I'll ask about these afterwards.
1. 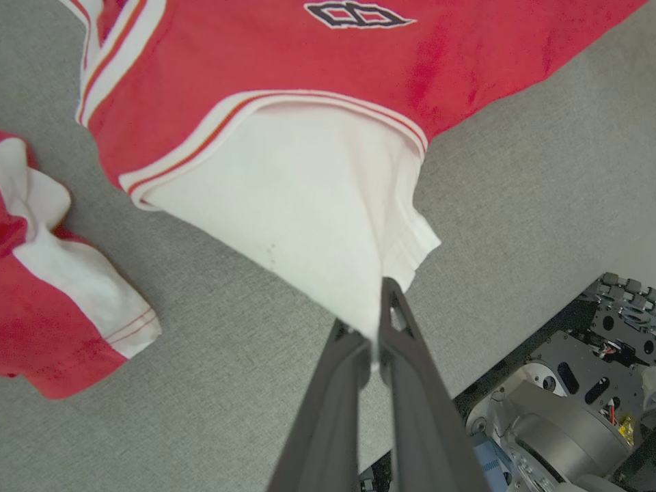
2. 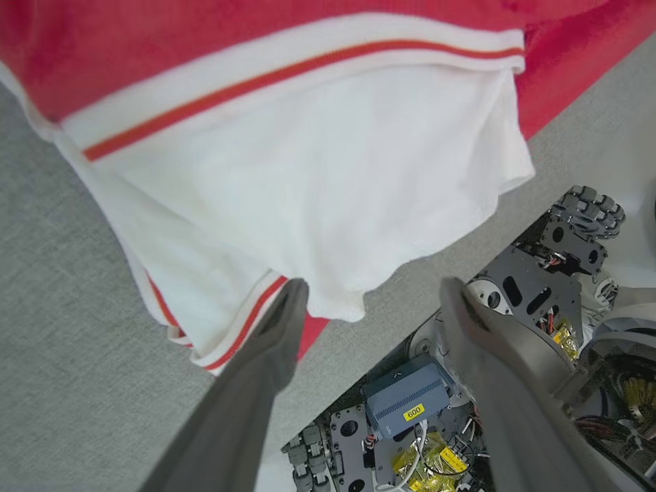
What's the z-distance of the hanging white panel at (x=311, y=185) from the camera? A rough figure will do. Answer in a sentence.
It's about 14 centimetres away.

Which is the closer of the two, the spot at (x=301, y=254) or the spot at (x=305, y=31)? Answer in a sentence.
It looks like the spot at (x=305, y=31) is nearer.

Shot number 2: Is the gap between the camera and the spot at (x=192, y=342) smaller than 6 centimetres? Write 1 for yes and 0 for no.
0

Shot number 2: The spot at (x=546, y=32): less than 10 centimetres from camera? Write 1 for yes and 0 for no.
0

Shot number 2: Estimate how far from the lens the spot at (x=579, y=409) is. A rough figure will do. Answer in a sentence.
It's 27 centimetres away.

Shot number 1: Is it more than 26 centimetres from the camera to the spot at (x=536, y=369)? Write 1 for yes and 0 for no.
1

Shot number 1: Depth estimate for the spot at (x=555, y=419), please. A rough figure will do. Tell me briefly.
Around 38 centimetres.

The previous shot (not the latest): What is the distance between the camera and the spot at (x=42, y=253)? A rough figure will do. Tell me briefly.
About 16 centimetres from the camera.

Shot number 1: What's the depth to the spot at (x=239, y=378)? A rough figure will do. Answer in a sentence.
The camera is 21 centimetres from the spot at (x=239, y=378).

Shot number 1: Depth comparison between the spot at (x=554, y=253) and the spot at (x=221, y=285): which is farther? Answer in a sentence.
The more distant is the spot at (x=554, y=253).

